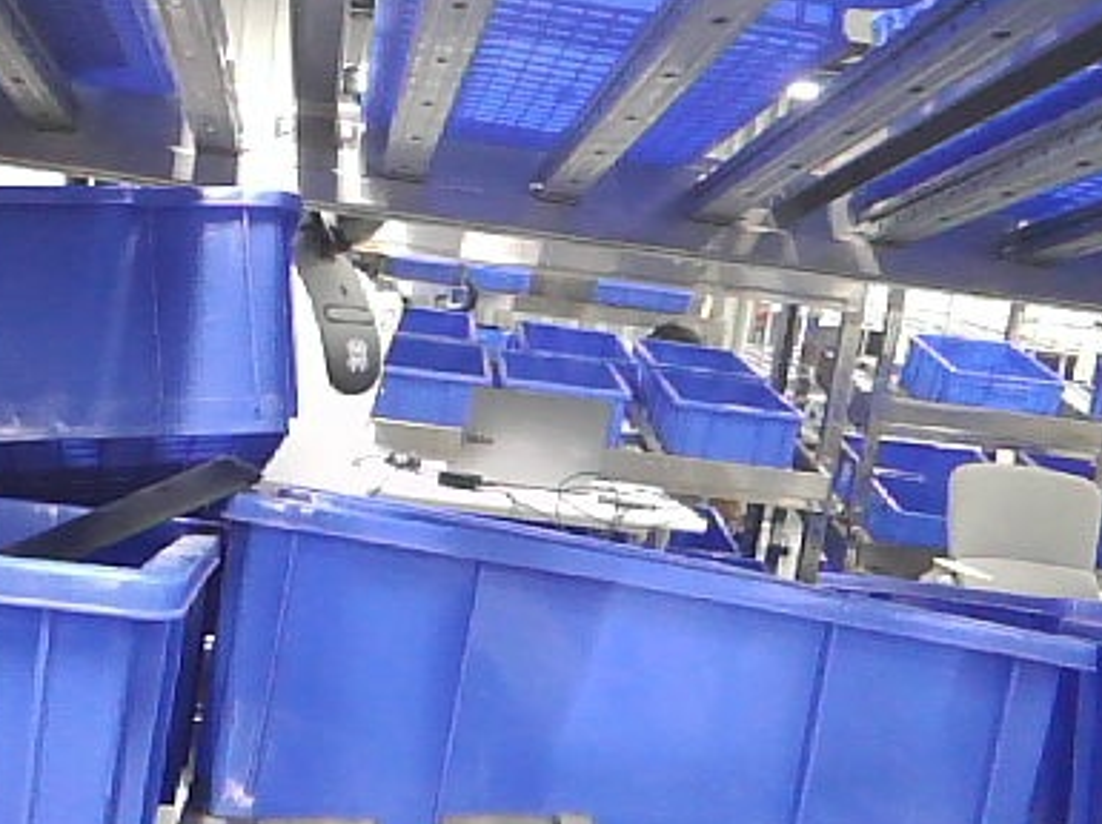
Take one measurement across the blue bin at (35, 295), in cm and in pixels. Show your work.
Actual span ~ 19.6 cm
Endpoints: (35, 190), (35, 473)
Apparent span = 473 - 190 = 283 px
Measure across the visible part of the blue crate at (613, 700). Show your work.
Actual span ~ 44.7 cm
Endpoints: (220, 646), (1037, 759)
Apparent span = sqrt((1037 - 220)**2 + (759 - 646)**2) = 825 px
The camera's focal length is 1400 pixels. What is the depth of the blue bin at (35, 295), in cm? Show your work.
Depth = focal length * actual span / apparent span = 1400 * 19.6 / 283 = 97.0 cm
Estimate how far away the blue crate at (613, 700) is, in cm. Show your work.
Depth = focal length * actual span / apparent span = 1400 * 44.7 / 825 = 75.9 cm
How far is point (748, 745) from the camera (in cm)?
76.4
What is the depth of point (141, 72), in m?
1.20
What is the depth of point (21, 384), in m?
0.96
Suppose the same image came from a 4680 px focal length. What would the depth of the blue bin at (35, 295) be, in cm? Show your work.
Depth = focal length * actual span / apparent span = 4680 * 19.6 / 283 = 324.1 cm
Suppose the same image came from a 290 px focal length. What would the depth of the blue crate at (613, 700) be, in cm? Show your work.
Depth = focal length * actual span / apparent span = 290 * 44.7 / 825 = 15.7 cm
